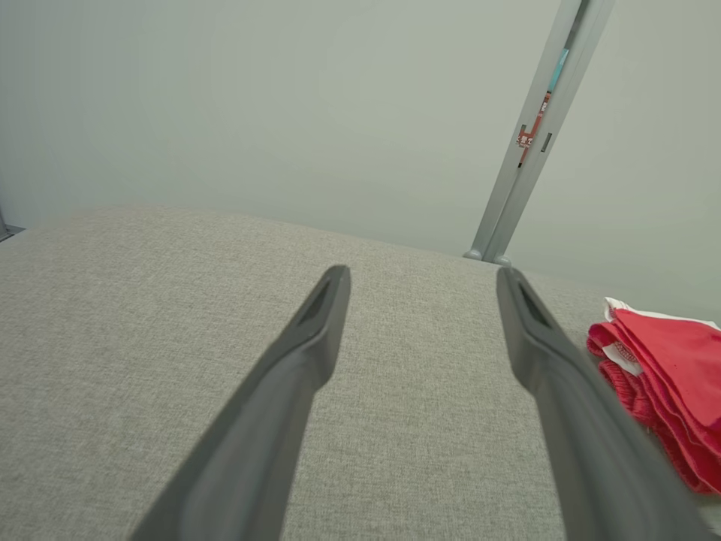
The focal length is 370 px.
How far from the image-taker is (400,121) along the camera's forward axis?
0.63 m

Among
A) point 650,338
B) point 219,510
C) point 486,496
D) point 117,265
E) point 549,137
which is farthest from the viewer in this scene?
point 549,137

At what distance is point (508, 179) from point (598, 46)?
0.837 feet

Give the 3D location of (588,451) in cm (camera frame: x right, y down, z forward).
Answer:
(3.7, 3.0, 5.6)

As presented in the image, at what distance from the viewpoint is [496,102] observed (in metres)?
0.59

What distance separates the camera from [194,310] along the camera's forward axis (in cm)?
28.4

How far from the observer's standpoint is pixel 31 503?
0.17 m

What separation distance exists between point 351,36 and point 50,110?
1.834ft

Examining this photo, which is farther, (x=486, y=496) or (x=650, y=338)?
(x=650, y=338)

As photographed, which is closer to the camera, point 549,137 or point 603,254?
point 549,137

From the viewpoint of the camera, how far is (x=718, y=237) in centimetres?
66.8

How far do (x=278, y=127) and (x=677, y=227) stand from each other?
81.5 centimetres

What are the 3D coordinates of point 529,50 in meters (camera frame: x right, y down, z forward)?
(0.272, -0.358, 0.547)

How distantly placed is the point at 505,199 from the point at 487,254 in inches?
4.93

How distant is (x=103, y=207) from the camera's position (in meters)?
0.43

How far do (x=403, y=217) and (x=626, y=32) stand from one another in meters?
0.48

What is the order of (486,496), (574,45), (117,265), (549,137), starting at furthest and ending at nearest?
(549,137) > (574,45) > (117,265) > (486,496)

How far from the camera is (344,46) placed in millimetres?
580

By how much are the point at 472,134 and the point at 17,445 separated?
25.84 inches

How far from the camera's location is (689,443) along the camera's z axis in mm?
199

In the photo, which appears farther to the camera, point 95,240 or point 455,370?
point 95,240

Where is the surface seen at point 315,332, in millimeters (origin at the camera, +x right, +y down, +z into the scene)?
(-9, 13, 81)

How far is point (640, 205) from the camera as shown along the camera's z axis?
0.66 metres
